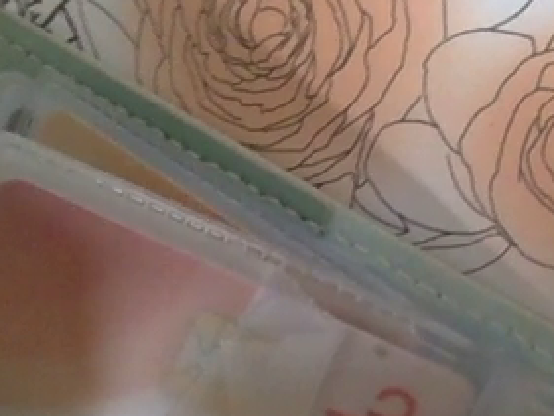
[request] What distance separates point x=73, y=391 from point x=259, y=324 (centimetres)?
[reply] 2.4
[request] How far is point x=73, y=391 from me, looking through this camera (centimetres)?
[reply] 9.3
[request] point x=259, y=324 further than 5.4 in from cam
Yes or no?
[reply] No.
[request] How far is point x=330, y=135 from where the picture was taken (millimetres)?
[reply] 94
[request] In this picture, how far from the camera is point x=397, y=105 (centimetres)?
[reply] 9.0
